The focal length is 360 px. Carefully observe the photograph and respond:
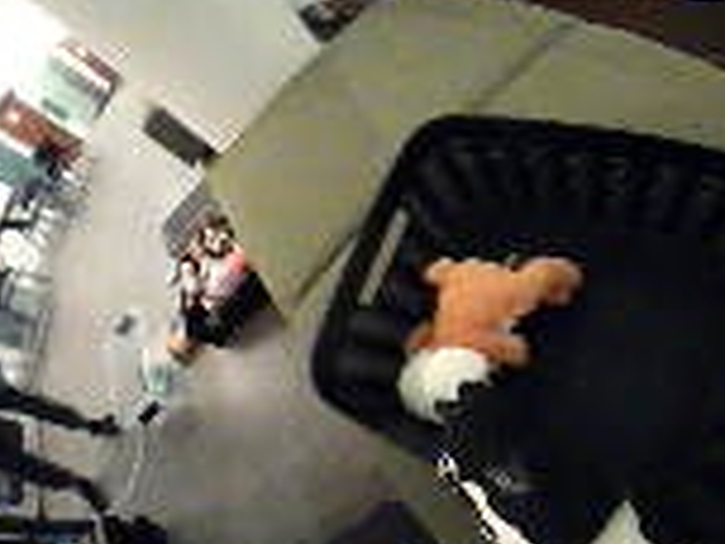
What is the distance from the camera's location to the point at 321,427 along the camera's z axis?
3.276ft

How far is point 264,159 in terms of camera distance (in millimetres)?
789

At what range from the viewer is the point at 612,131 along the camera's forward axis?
0.239 m

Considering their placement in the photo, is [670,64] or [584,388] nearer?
[584,388]

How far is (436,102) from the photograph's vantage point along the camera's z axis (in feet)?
1.900

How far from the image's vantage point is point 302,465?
977mm

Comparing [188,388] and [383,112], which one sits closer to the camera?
[383,112]

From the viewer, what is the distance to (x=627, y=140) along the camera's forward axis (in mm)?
238

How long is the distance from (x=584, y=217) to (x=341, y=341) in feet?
0.987

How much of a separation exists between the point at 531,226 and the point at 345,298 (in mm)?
236

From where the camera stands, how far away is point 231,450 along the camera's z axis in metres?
1.133

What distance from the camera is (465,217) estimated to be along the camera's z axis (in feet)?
1.455

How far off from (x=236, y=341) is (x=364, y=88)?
1.012m

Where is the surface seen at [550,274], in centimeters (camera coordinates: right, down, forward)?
(17.2, 0.0, 30.3)

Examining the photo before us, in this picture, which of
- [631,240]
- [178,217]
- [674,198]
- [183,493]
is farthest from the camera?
[178,217]

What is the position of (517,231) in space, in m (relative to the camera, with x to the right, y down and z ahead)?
(0.183, -0.050, 0.402)

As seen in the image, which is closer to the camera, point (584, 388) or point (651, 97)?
point (584, 388)

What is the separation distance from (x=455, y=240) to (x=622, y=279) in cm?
20.0

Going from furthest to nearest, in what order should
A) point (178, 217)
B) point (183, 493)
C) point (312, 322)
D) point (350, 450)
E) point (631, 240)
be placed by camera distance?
1. point (178, 217)
2. point (183, 493)
3. point (350, 450)
4. point (312, 322)
5. point (631, 240)

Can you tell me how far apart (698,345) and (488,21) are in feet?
2.233

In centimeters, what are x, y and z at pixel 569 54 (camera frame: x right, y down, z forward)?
(32.8, -36.3, 47.8)

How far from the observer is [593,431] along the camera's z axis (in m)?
0.278

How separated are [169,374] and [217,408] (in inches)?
12.62
